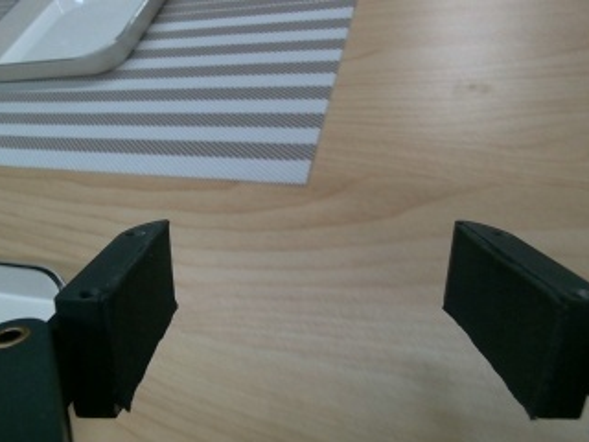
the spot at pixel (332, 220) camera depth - 17.7 centimetres
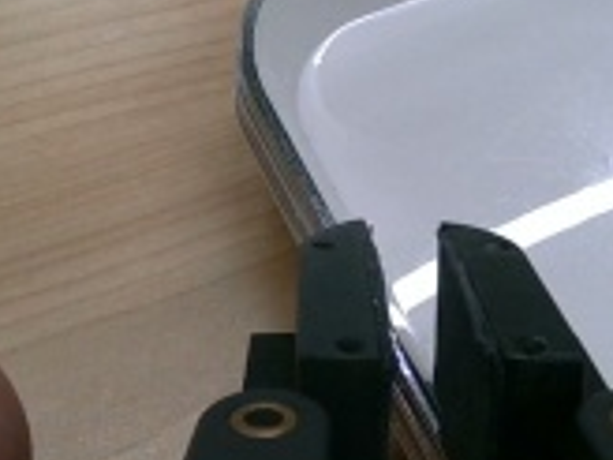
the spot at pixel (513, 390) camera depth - 7.3 centimetres
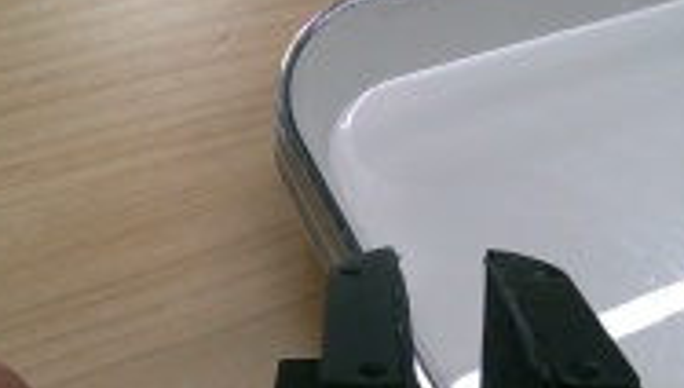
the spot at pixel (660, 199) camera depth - 16.1 centimetres
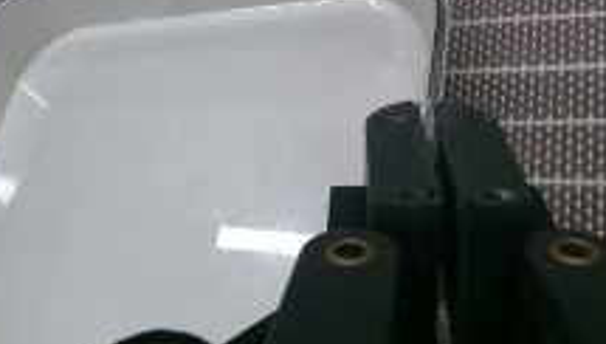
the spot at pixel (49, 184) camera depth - 18.1 centimetres
